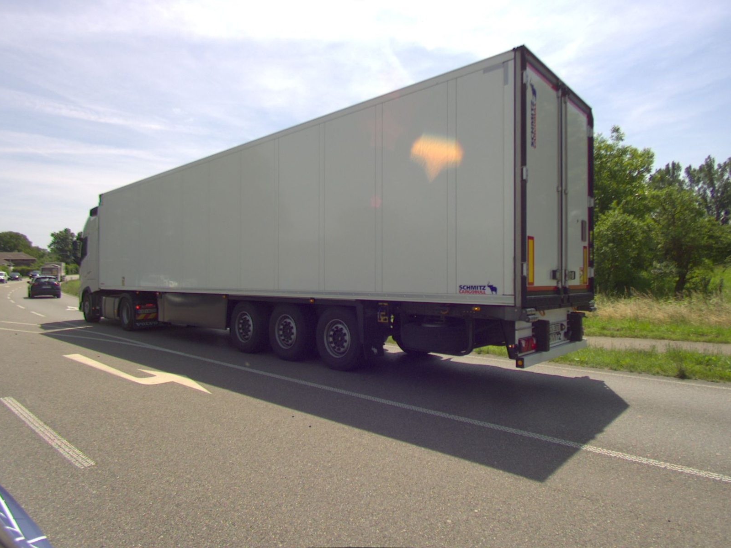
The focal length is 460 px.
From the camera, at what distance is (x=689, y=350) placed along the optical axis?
322 inches

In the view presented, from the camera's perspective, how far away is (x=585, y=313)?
4.65 meters

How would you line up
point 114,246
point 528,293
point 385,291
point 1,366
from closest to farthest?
point 528,293 → point 385,291 → point 1,366 → point 114,246

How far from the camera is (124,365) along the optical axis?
12310mm

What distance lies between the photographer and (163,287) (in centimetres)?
1095

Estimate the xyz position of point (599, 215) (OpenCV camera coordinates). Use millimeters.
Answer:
(2343, -573, 4577)

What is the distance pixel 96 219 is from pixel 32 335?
4587 mm

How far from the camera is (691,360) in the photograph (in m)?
7.85

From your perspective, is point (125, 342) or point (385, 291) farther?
point (125, 342)

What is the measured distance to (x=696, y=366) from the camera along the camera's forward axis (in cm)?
693

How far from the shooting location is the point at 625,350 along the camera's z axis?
8861 millimetres

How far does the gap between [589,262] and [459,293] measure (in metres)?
1.52

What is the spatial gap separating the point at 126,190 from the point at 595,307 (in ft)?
40.1

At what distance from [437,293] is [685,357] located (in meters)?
5.18

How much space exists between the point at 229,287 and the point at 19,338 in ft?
20.2

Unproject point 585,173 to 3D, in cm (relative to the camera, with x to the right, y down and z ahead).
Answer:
(224, -100, 465)

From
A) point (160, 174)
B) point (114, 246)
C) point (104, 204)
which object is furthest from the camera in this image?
point (104, 204)

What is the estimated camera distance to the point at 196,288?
998 centimetres

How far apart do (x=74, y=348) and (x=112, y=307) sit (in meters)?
4.46

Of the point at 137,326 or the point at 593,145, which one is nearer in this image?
the point at 593,145

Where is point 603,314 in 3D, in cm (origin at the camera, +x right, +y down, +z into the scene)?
(242, 40, 465)

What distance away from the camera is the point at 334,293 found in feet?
23.6

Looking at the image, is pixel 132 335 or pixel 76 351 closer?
pixel 76 351
